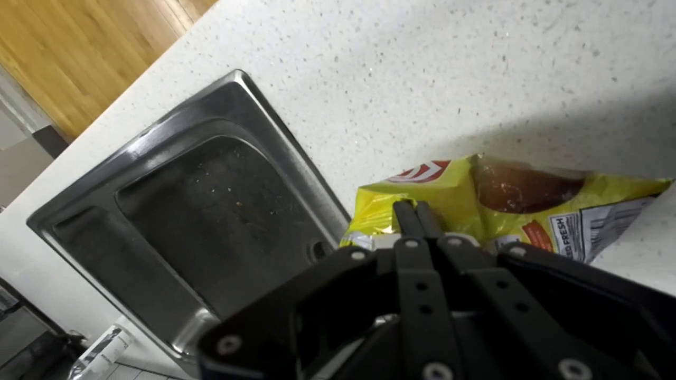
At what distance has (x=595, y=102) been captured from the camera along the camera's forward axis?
0.645 ft

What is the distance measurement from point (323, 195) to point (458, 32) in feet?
0.55

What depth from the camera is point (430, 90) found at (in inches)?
9.18

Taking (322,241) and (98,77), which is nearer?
(322,241)

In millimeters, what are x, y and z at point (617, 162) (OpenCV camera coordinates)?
(148, -15, 208)

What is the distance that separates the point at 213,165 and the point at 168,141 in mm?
51

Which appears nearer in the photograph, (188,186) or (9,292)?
(188,186)

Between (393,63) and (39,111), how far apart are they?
265.0cm

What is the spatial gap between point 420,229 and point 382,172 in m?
0.15

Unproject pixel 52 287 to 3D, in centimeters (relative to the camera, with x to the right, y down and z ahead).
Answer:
(-78.6, 26.5, 105.5)

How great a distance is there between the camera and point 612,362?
0.08m

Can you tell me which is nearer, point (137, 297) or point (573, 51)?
point (573, 51)

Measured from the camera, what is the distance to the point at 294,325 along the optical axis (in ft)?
0.31

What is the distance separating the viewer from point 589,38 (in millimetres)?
183

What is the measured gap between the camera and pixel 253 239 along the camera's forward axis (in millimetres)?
442

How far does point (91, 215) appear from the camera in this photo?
2.387ft

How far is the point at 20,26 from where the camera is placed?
5.825 feet

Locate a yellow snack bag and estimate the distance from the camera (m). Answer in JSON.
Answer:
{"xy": [459, 197], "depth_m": 0.178}
